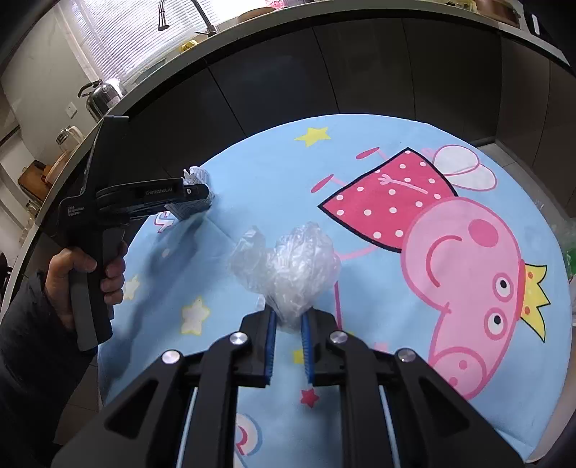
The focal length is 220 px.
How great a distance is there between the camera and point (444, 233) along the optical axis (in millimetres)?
142

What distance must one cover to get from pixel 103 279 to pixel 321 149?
0.915ft

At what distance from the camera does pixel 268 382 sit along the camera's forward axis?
66mm

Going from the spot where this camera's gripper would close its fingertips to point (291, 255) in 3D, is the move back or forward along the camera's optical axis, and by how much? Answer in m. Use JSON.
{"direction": "back", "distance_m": 0.026}

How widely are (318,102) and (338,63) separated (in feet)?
0.534

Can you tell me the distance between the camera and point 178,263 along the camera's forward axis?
23.0 centimetres

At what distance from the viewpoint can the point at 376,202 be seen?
7.20 inches

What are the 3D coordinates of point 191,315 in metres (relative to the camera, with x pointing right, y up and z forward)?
(-0.091, -0.070, 0.183)

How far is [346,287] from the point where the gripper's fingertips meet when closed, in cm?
4.5

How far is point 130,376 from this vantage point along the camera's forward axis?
16.0cm

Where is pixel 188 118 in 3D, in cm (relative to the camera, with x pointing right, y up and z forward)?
(-33.3, 39.9, 59.9)

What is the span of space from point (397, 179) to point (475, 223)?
0.086 meters

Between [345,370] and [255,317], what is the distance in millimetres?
48

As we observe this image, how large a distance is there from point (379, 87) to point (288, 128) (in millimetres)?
567

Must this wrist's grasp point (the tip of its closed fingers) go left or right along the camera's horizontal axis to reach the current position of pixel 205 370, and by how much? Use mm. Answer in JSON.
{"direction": "left", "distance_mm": 29}

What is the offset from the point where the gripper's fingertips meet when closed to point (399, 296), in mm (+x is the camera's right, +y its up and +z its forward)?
(73, -2, 3)

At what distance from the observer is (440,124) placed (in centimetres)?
73.2

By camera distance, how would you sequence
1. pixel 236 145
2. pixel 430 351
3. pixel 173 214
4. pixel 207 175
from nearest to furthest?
pixel 430 351
pixel 173 214
pixel 207 175
pixel 236 145

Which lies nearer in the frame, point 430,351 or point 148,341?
point 430,351

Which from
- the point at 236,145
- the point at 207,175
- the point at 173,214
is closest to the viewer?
the point at 173,214

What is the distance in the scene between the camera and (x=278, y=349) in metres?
0.141

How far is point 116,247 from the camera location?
0.535 feet

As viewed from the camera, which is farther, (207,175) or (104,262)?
(207,175)

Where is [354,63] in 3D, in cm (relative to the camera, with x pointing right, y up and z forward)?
(21.3, 57.6, 53.3)

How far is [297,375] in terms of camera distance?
126 millimetres

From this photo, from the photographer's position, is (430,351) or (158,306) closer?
(430,351)

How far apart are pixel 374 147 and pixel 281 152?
122 mm
